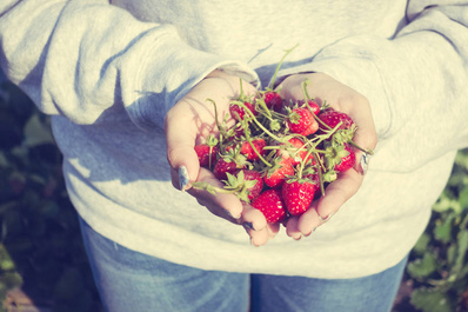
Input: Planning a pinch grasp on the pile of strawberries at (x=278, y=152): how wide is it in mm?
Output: 122
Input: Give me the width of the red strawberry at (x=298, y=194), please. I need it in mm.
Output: 26
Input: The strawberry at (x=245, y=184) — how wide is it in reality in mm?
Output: 23
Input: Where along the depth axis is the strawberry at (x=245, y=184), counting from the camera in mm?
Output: 551
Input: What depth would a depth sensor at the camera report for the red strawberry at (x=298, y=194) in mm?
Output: 552
